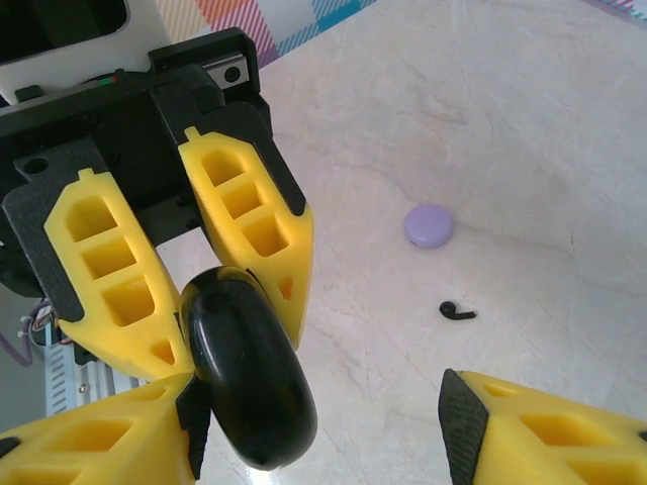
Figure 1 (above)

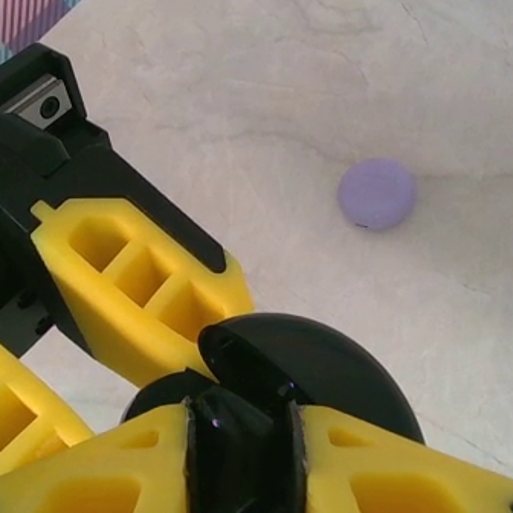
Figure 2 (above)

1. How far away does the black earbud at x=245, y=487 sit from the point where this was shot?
0.08 m
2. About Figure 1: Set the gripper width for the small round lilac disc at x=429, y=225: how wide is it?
0.05 m
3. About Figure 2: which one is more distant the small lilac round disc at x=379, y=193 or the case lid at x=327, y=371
The small lilac round disc
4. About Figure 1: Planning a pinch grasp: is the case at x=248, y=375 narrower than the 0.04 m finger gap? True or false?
True
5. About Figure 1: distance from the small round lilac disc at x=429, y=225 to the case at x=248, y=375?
0.36 m
